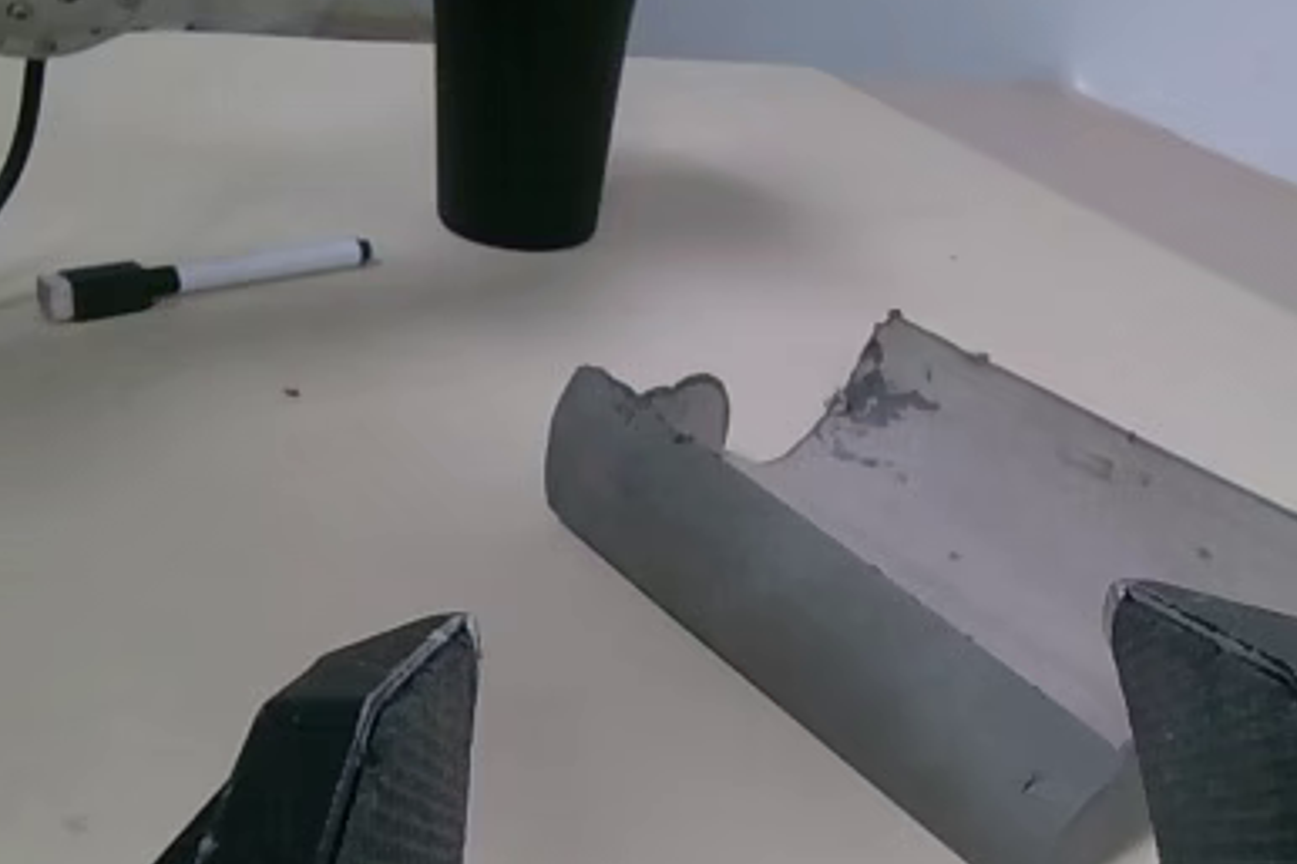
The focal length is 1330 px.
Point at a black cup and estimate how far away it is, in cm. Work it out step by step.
Location: (539, 122)
Edge pixels: (438, 46), (620, 82)
Size in the image = √((620 - 438)² + (82 - 46)²) = 186 px
Physical size ≈ 6.6 cm
Distance from the camera = focal length · physical size / size in the image = 1330 · 6.6 / 186 = 47.2 cm
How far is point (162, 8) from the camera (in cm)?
30.8
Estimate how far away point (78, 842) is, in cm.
21.1
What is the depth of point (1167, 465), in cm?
30.5
